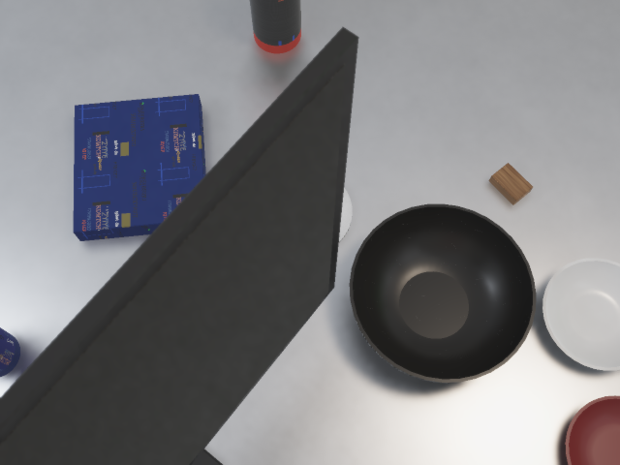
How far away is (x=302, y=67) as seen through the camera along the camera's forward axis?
0.85 meters

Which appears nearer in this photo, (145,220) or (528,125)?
(145,220)

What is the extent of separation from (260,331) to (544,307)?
0.35m

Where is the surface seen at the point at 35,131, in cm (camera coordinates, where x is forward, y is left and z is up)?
(81.7, 30.1, 11.1)

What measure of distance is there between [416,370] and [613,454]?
0.648 feet

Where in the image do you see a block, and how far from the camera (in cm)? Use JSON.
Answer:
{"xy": [511, 183], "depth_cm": 77.9}

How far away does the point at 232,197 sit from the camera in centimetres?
28.8

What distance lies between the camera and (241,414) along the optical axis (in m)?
0.70

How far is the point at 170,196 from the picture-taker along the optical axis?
75.9 cm

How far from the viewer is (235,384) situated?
51.4 centimetres

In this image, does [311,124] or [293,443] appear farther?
[293,443]

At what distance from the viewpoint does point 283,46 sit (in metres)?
0.84

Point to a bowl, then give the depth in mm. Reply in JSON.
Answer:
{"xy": [442, 293], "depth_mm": 744}

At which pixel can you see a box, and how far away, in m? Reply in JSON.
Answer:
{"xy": [135, 164], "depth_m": 0.772}

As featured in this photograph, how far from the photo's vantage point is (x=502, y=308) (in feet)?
2.38

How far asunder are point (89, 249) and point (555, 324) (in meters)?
0.47

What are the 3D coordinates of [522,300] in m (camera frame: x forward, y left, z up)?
(0.707, -0.202, -0.065)

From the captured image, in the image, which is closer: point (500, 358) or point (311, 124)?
point (311, 124)

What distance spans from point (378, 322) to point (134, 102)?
0.35 metres

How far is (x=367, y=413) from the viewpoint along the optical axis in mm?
705
